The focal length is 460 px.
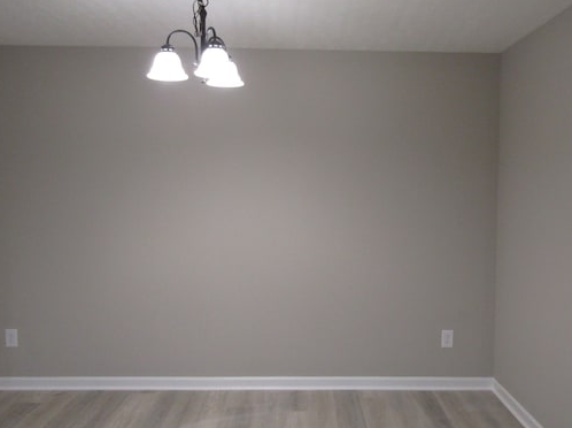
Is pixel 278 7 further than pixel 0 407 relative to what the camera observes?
No

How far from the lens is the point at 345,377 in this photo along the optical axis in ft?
11.5

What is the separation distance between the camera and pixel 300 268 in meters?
3.50

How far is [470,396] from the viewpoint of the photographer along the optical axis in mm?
3377

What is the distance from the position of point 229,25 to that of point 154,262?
70.3 inches

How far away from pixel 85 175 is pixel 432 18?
2651 millimetres

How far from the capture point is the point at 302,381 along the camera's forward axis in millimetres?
3529

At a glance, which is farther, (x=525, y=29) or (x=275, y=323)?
(x=275, y=323)

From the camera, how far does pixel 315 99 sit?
11.2 ft

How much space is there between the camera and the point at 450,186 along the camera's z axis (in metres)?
3.41

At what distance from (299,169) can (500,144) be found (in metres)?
1.52

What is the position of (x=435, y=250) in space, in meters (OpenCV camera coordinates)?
(1.15, 0.28, 3.44)

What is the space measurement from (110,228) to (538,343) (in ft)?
10.0

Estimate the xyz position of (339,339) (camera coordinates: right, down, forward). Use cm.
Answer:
(41, 96, 352)

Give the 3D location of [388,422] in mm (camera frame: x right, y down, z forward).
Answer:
(679, 1371, 3005)

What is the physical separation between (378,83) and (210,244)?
175 cm

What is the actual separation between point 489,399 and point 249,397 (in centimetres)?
177

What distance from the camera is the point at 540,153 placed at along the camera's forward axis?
2766mm

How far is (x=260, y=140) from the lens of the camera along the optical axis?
136 inches

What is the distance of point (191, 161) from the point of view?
3481 millimetres

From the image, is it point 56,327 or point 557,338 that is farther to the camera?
point 56,327
